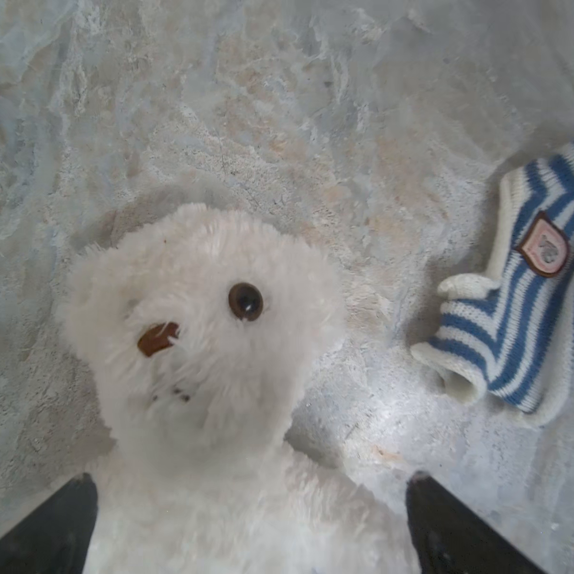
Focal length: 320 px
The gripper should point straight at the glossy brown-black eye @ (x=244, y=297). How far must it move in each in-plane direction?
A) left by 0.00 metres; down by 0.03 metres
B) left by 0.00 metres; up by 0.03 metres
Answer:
B
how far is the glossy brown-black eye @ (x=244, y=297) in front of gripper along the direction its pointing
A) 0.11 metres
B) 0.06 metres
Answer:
B
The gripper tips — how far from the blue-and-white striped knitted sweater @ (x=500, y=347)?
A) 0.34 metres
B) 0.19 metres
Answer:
B
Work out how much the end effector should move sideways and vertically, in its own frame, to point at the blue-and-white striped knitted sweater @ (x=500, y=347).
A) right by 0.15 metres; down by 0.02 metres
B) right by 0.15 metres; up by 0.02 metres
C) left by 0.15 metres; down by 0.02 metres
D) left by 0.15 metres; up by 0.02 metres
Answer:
A
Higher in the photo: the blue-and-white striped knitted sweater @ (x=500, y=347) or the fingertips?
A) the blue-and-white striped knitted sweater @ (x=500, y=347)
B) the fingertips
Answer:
A
